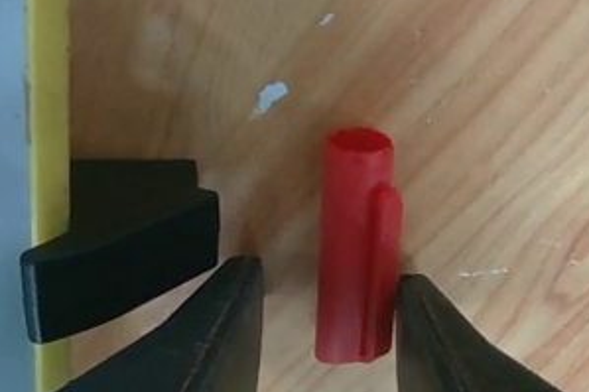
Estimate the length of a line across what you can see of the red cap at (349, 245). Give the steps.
Actual span ≈ 1.3 cm
Opposite edges: (321, 244), (400, 248)
Span in pixels = sqrt((400 - 321)^2 + (248 - 244)^2) = 79 px
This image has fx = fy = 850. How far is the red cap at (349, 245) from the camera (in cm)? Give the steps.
Distance = focal length * actual span / span in pixels = 850 * 1.3 / 79 = 14.0 cm
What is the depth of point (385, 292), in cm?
14.5
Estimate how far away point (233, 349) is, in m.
0.11
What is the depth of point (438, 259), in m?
0.15
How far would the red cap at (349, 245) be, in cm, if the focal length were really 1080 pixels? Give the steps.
Distance = focal length * actual span / span in pixels = 1080 * 1.3 / 79 = 17.8 cm
